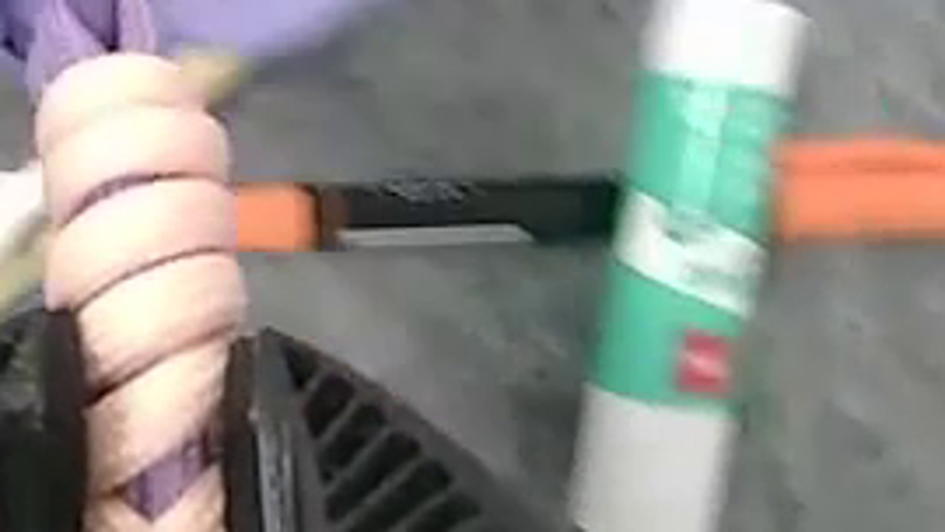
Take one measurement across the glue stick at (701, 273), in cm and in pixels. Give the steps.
Real span: about 2.2 cm
Opposite edges: (611, 258), (759, 283)
Apparent span = sqrt((759 - 611)^2 + (283 - 258)^2) = 150 px
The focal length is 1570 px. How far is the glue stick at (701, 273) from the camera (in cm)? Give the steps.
Distance from the camera = focal length * real span / apparent span = 1570 * 2.2 / 150 = 23.0 cm
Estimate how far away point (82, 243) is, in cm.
13.6
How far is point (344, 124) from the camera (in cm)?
25.5
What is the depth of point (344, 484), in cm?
11.1
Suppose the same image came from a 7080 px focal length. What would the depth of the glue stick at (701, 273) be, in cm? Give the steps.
Distance from the camera = focal length * real span / apparent span = 7080 * 2.2 / 150 = 103.8 cm
